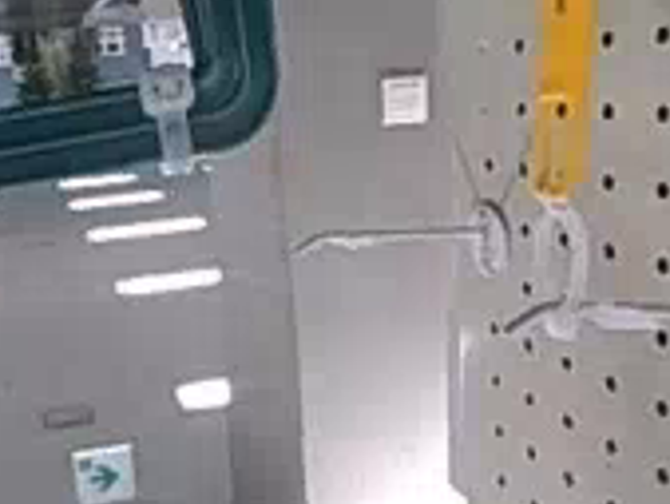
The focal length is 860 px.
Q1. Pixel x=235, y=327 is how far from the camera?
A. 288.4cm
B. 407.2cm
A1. A. 288.4cm

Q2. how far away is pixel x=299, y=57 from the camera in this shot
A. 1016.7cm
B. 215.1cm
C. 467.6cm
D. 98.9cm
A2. B. 215.1cm

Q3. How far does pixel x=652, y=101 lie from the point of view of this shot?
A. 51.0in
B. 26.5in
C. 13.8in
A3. C. 13.8in

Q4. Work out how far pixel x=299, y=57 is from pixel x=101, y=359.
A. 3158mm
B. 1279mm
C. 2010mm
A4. C. 2010mm

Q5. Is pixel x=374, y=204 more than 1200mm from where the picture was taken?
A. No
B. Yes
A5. B. Yes

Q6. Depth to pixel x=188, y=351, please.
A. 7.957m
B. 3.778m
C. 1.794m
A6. B. 3.778m

